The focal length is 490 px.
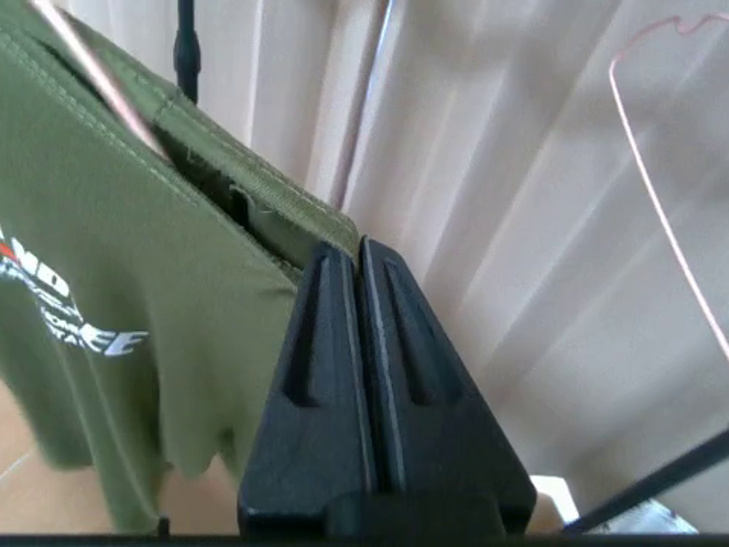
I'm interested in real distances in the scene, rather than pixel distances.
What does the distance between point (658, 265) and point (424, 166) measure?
0.338 metres

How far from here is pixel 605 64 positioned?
0.561m

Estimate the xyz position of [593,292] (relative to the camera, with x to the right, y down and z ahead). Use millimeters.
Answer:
(334, 28, 755)

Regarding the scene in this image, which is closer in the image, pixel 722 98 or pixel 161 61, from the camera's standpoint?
pixel 722 98

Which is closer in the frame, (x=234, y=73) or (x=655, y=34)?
(x=655, y=34)

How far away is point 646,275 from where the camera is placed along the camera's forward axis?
702 mm

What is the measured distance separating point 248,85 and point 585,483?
1.002 m

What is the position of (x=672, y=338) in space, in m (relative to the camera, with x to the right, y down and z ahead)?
(0.439, 0.093, 0.745)

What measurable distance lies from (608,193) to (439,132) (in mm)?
229

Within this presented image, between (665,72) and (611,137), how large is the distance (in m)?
0.085

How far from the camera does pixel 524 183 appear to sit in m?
0.693

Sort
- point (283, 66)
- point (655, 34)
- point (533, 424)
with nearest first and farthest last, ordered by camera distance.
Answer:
point (655, 34)
point (283, 66)
point (533, 424)

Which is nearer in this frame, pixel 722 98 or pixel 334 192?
pixel 722 98

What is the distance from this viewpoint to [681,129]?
57.3 cm

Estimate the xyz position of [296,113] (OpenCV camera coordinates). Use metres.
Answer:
(-0.108, -0.255, 0.777)

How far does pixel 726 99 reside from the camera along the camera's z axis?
537 millimetres

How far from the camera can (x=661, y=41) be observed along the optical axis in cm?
52.8

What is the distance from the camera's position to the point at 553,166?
25.96 inches

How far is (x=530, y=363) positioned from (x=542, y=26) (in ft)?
1.845

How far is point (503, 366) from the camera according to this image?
3.090 ft

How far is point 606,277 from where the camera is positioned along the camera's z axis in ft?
2.395

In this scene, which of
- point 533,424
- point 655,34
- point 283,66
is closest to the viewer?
point 655,34

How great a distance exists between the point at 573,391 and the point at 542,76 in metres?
0.554
